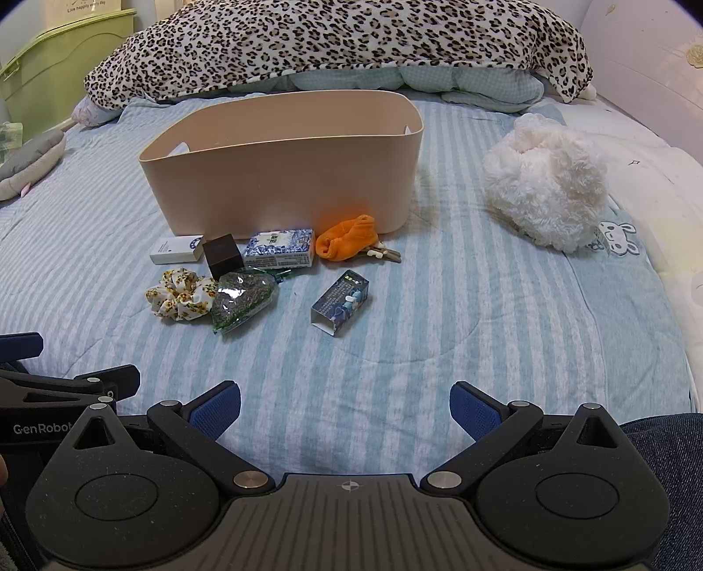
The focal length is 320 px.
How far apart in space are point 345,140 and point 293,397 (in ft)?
0.68

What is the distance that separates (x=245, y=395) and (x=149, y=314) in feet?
0.44

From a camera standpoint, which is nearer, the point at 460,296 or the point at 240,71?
the point at 460,296

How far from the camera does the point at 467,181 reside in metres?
0.41

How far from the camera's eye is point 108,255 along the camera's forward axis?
0.33 metres

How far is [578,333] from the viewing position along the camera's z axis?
257 millimetres

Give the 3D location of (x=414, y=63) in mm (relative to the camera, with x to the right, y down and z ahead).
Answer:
(155, -584, 613)

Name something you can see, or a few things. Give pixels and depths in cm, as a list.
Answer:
- dark blue box (340, 302): 25.5 cm
- blue-and-white patterned box (281, 247): 28.7 cm
- beige bin (281, 175): 26.7 cm
- white box (175, 250): 30.6 cm
- white fluffy plush (545, 185): 29.7 cm
- leopard-print blanket (330, 44): 60.2 cm

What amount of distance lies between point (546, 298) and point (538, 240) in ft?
0.30

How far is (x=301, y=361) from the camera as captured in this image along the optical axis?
10.00 inches

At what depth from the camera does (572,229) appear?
0.30 metres

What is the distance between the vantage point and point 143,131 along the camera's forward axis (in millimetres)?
620

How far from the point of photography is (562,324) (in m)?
0.26

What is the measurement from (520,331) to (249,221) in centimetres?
27.6

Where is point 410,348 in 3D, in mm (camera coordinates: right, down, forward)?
(49, 32, 259)

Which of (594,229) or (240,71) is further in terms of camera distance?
(240,71)

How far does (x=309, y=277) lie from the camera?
0.30 metres

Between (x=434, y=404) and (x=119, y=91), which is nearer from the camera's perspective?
(x=434, y=404)
